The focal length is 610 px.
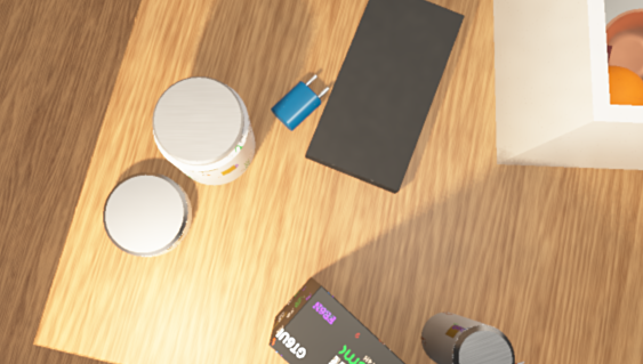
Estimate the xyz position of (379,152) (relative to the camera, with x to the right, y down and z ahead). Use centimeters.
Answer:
(6.1, -3.1, 64.7)

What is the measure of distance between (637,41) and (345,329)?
1.474 ft

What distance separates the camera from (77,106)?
61.36 inches

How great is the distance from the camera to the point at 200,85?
537mm

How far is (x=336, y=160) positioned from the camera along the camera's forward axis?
2.111 ft

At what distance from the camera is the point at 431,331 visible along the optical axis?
61.4 cm

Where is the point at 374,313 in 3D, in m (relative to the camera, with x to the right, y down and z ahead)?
(0.055, 0.137, 0.653)

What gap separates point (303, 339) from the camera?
43.9 centimetres

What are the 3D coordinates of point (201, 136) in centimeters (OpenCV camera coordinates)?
(-10.4, -4.0, 53.2)

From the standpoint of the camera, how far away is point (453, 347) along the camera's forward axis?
0.526 m

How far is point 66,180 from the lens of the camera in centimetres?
153.5

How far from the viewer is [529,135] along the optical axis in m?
0.588

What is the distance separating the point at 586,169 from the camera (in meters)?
0.684

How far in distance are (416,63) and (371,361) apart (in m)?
0.344
